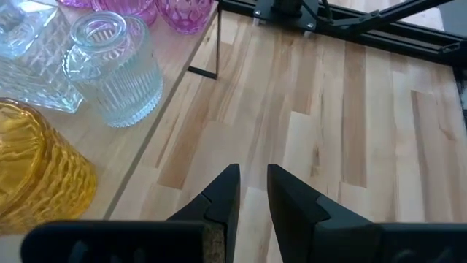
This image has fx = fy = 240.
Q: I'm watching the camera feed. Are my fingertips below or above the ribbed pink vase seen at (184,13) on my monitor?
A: below
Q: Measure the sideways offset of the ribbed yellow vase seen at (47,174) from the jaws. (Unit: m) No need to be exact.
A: 0.11 metres to the left
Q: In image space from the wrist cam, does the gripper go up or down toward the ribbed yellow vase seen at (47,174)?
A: down
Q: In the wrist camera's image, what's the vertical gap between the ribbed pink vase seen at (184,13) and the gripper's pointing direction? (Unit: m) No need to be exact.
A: 0.09 metres up
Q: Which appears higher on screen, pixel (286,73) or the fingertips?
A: pixel (286,73)
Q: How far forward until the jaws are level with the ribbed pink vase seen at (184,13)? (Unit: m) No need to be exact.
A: 0.16 metres
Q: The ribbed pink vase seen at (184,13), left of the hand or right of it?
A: left
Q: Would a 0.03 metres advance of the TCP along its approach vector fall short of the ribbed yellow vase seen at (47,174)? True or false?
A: false
